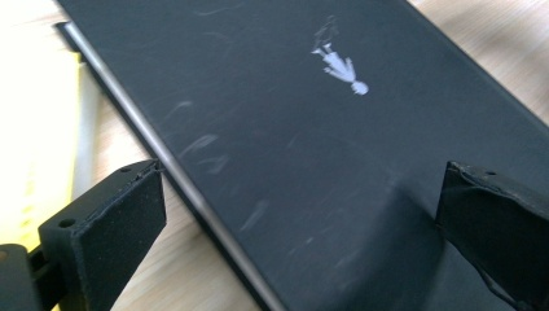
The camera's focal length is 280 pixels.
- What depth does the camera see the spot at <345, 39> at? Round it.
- ~0.17 m.
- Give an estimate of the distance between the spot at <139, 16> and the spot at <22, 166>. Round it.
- ~0.09 m.
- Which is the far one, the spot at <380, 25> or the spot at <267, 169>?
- The spot at <380, 25>.
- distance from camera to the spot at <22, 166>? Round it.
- ~0.09 m.
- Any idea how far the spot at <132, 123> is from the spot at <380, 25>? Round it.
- ~0.17 m.
